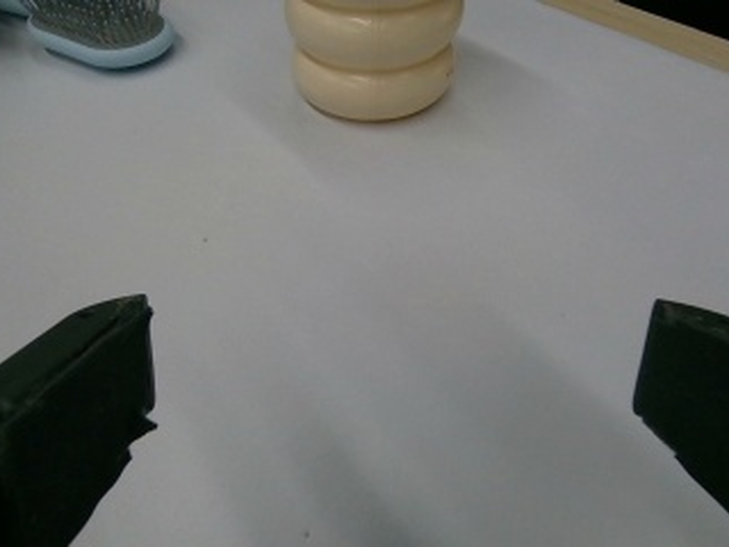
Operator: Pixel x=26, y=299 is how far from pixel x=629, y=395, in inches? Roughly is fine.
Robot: Around 10 in, point to point.
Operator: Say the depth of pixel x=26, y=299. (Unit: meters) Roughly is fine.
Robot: Roughly 0.22 m from the viewpoint.
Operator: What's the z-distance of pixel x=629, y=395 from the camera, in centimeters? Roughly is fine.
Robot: Its depth is about 19 cm.
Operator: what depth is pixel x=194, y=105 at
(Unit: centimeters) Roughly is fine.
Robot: 31 cm from the camera.
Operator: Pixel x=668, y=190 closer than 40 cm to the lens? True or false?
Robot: true
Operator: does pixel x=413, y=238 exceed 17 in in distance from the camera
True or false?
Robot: false
